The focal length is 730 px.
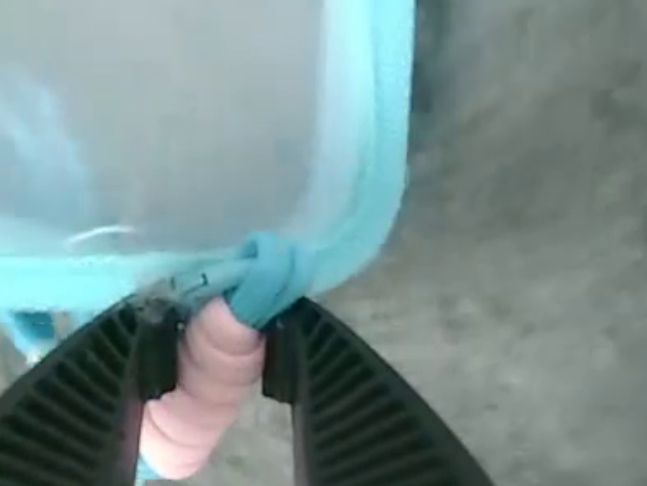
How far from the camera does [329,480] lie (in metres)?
0.091

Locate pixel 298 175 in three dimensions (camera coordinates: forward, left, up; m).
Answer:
(0.160, 0.005, 0.015)

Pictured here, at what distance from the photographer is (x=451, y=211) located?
166 mm

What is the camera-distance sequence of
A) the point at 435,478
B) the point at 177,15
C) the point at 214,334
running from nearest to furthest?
the point at 435,478 < the point at 214,334 < the point at 177,15

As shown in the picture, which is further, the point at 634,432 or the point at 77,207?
the point at 634,432

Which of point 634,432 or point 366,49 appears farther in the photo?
point 634,432

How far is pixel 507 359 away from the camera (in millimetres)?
177

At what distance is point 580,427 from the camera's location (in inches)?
7.22

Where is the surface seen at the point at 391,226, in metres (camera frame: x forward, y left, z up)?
(0.165, -0.015, 0.004)

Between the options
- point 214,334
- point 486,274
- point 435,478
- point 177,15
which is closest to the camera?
point 435,478

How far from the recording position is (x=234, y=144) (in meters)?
0.158

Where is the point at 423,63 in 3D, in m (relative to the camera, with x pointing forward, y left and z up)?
(0.155, -0.021, 0.038)

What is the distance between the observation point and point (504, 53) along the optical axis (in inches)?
6.13

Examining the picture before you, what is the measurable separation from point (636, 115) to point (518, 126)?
2.5 centimetres

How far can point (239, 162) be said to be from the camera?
159 millimetres

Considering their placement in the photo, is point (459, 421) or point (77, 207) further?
point (459, 421)

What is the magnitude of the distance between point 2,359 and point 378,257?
90mm

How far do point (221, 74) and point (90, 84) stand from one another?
2.8 centimetres

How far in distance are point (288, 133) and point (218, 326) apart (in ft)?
0.167

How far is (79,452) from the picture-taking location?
91 mm

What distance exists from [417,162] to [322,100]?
2.5 centimetres

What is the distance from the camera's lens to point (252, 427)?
0.586ft
